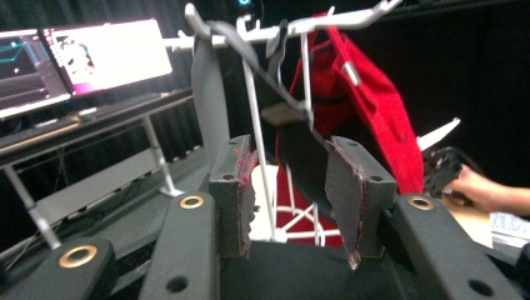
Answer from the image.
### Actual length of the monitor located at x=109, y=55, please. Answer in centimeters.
Maybe 60.0 cm.

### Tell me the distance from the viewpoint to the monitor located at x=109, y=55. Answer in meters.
Roughly 1.550 m from the viewpoint.

